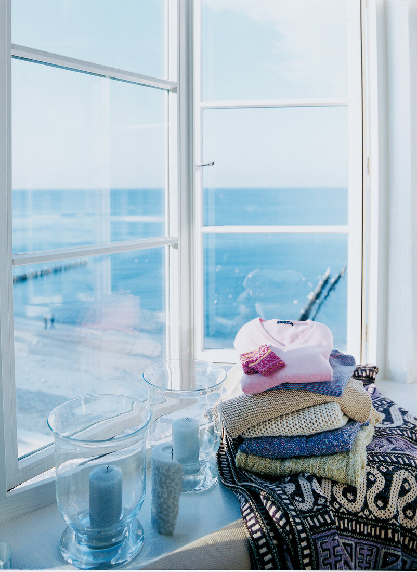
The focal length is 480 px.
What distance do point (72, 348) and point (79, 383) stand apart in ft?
0.34

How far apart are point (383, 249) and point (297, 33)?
0.82m

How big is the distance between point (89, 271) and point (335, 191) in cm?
96

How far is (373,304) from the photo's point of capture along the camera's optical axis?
1724 millimetres

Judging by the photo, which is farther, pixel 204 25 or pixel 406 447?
pixel 204 25

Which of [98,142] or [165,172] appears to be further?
[165,172]

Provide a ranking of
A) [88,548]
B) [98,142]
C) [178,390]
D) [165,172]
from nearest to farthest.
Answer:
1. [88,548]
2. [178,390]
3. [98,142]
4. [165,172]

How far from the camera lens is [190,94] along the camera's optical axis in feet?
5.40

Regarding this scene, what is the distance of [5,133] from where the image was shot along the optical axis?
3.39ft

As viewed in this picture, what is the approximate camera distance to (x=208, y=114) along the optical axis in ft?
5.58

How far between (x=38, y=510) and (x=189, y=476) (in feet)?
1.16

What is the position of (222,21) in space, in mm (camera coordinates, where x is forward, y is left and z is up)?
(1676, -48, 921)

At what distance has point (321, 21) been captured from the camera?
1.69 meters

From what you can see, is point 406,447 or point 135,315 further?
point 135,315

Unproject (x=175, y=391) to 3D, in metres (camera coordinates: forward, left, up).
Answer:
(1.16, 0.08, -0.25)

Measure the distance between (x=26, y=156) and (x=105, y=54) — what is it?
1.43 ft

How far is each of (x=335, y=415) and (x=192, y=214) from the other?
87 centimetres

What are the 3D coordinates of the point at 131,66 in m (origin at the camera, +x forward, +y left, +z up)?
(1.45, 0.23, 0.66)

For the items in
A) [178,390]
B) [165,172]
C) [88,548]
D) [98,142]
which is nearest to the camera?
[88,548]

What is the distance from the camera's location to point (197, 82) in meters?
1.67

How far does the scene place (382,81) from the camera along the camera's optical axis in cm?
166

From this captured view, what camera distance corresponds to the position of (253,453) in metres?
1.14

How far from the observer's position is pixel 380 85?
1.66 metres
